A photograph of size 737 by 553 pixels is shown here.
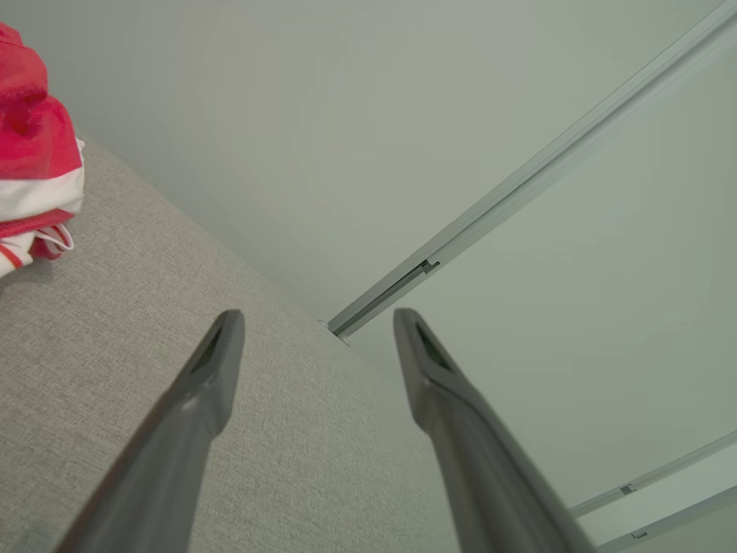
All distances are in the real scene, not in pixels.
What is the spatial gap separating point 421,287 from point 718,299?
62.4 centimetres

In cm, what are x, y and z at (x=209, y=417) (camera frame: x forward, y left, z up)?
(7.4, 3.2, -2.9)

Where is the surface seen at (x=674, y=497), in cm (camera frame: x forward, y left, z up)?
(110.4, -83.9, -60.7)

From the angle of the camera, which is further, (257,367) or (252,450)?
(257,367)

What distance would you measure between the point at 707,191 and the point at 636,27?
1.045 ft

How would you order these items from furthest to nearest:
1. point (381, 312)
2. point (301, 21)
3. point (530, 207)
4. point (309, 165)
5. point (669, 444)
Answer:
point (669, 444) → point (381, 312) → point (530, 207) → point (309, 165) → point (301, 21)

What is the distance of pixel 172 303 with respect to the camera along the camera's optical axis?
0.898 feet

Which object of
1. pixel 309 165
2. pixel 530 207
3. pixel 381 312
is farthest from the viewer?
pixel 381 312

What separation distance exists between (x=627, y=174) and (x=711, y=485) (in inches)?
37.20

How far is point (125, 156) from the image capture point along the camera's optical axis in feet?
1.853

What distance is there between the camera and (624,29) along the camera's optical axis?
563 millimetres

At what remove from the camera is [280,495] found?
24.0 centimetres

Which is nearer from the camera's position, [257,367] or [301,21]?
[257,367]

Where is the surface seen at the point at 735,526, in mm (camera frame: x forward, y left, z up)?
(960, -888, -605)

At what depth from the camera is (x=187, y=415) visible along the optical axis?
6.9 centimetres

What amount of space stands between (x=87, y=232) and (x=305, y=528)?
0.251 m

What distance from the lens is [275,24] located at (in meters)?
0.507

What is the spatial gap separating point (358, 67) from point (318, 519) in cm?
55.9

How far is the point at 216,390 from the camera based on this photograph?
0.077 metres

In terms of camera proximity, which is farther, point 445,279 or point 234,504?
point 445,279

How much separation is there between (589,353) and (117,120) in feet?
3.371

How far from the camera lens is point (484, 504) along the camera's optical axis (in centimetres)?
6.2

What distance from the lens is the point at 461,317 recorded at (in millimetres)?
822
